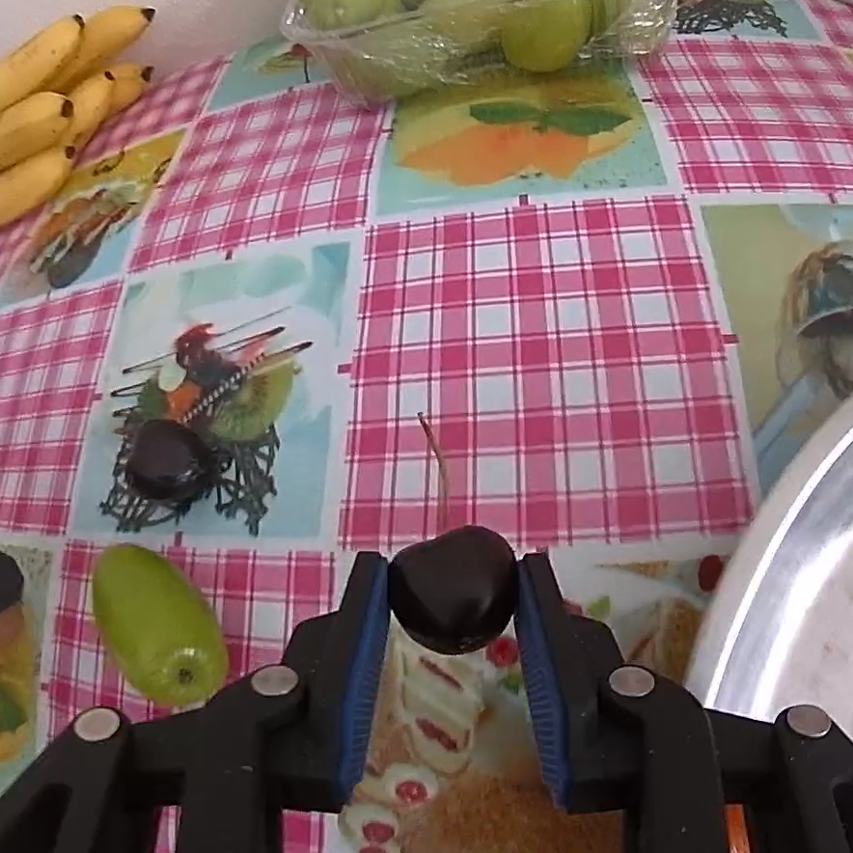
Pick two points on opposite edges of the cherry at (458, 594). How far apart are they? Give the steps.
Real size ≈ 2.5 cm
Edge pixels: (436, 537), (479, 650)
Size in the image = √((479 - 436)² + (650 - 537)²) = 121 px
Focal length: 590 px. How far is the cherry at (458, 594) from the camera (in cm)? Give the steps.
Depth = focal length × real size / size in the image = 590 × 2.5 / 121 = 12.2 cm
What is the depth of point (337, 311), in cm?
21.3
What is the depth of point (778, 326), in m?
0.172
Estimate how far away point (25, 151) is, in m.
0.280
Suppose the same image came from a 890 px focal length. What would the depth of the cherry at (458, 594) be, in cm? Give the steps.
Depth = focal length × real size / size in the image = 890 × 2.5 / 121 = 18.4 cm
